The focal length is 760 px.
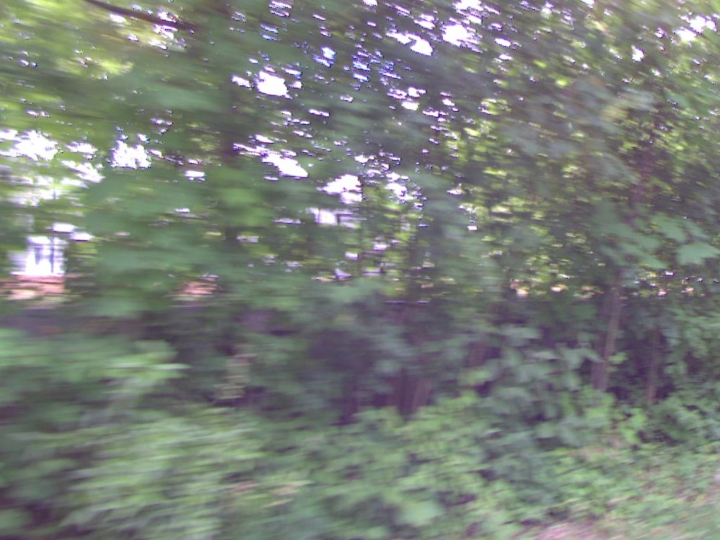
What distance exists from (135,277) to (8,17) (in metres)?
1.10

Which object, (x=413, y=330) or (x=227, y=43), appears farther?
(x=413, y=330)

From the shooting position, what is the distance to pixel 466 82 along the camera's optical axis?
3.32 m

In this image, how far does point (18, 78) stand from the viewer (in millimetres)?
2613

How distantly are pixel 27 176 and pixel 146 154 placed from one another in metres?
1.38

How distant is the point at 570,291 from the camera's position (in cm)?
602

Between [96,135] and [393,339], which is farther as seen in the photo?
[393,339]

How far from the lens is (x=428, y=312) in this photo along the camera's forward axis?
155 inches

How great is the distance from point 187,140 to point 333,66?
0.68 meters

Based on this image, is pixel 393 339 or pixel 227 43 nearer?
pixel 227 43

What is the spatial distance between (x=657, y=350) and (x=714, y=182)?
1.22 meters

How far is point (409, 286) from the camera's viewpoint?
3924mm

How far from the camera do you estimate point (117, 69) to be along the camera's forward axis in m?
2.58

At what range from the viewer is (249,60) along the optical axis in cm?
284

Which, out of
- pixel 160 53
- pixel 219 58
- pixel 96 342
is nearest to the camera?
pixel 160 53

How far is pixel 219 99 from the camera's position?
311 cm

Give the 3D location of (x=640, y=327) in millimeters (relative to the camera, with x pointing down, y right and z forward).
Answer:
(401, 2039, 5346)

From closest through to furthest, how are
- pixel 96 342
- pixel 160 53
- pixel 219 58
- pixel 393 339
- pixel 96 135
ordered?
1. pixel 160 53
2. pixel 96 342
3. pixel 96 135
4. pixel 219 58
5. pixel 393 339

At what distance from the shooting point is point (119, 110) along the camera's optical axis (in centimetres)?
278

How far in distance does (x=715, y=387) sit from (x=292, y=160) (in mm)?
4091

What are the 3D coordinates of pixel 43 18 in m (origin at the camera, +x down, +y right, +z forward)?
(-0.91, -1.18, 3.00)

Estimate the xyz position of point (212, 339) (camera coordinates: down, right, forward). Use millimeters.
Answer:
(304, -664, 3532)

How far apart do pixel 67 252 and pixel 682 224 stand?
3.85 metres
